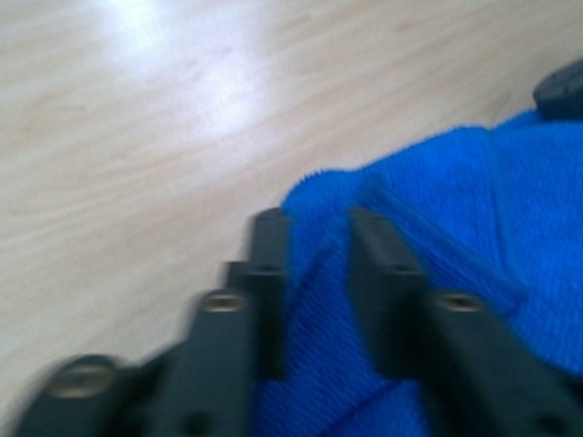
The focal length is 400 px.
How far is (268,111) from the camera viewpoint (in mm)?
216

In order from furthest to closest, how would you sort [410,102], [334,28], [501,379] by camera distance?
[334,28], [410,102], [501,379]

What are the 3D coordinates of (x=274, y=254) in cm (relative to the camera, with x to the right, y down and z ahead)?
(-0.4, 0.8, 8.5)

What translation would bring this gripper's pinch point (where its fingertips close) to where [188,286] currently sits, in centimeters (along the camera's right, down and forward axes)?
(-4.4, 1.8, 3.5)

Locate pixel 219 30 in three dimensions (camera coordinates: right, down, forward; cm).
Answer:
(-5.0, -13.0, 26.9)

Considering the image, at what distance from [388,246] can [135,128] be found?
0.163 m

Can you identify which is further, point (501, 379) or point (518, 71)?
point (518, 71)

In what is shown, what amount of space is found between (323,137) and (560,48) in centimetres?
19.7

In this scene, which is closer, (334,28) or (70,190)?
(70,190)

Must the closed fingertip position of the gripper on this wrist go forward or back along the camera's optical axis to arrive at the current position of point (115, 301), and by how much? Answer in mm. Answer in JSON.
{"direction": "forward", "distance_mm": 29}

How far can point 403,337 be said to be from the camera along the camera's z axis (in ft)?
0.252

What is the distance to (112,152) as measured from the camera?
19.1 cm

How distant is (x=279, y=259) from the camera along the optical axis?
8.3 cm

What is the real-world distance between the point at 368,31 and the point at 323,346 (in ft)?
0.809

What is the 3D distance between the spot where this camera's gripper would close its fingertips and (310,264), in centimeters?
0.6

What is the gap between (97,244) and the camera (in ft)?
0.516

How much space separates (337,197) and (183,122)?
0.109 m

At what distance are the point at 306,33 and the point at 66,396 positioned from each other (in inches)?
10.65

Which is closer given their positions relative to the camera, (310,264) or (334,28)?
(310,264)

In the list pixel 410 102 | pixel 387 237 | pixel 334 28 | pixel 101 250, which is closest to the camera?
pixel 387 237

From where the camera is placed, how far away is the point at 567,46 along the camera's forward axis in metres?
0.279

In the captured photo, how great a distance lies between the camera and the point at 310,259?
4.52 inches

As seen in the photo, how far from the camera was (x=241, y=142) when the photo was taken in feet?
0.654

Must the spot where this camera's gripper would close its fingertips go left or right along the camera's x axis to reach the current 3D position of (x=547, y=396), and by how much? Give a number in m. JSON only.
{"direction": "right", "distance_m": 0.026}

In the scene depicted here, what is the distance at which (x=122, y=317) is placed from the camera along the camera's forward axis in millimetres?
139

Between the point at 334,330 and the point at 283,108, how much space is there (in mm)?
150

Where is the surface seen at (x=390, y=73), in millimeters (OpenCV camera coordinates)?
(61, -89, 246)
